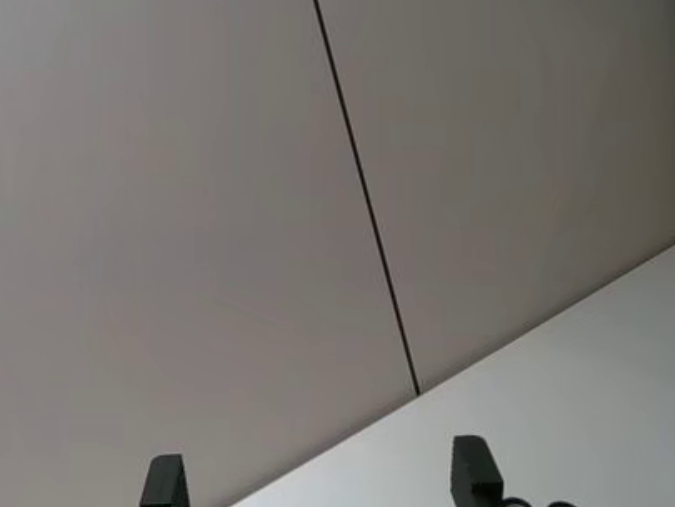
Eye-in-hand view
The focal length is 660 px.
**Question:** For this image, is the camera closer to point (307, 369) or not, when compared with point (669, 499)?
(a) No
(b) Yes
**Answer:** a

**Question:** If you measured straight from point (292, 346) to point (669, 499) with a ruler, what would you get?
(a) 27.9cm
(b) 13.8cm
(c) 6.8cm
**Answer:** a

**Question:** Tell me the distance from the viewpoint to point (362, 222).
(a) 103.6cm
(b) 29.5cm
(c) 55.3cm
**Answer:** c

**Question:** Which is the more faraway one, point (199, 422) or point (452, 381)?
(a) point (199, 422)
(b) point (452, 381)
**Answer:** b

**Question:** Which of point (292, 346) and point (12, 489) is at the greater distance from the camera?
(a) point (292, 346)
(b) point (12, 489)
**Answer:** a

**Question:** I need the actual distance from point (452, 381) to point (12, 489), not the on-screen one.
(a) 37.1cm
(b) 79.8cm
(c) 54.4cm
**Answer:** a

